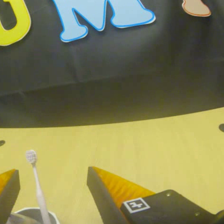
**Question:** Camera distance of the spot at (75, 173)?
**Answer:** 35.5 cm.

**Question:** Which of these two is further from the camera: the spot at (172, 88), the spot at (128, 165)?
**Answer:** The spot at (172, 88).

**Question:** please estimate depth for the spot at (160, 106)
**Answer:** 57.3 cm.

